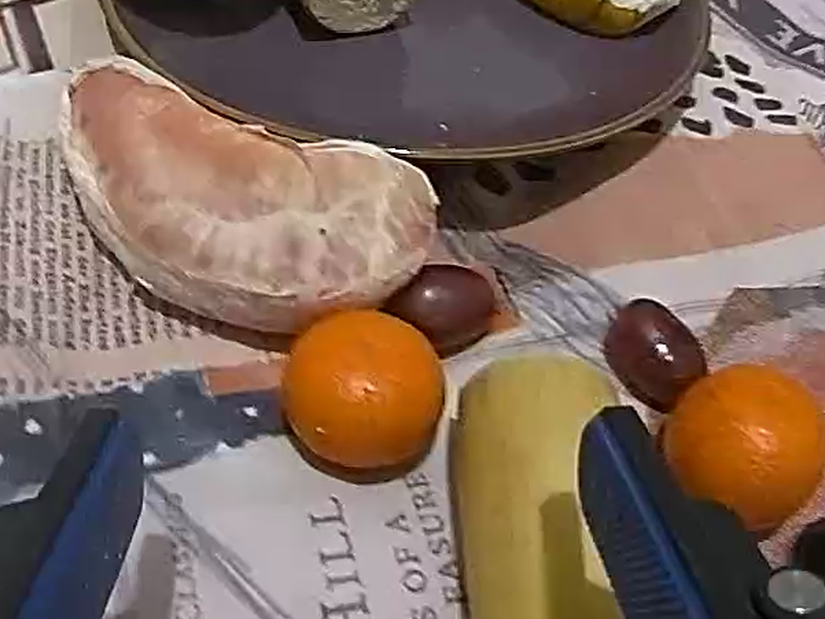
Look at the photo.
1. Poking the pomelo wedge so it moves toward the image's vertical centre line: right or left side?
left
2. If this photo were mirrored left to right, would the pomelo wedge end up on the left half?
no
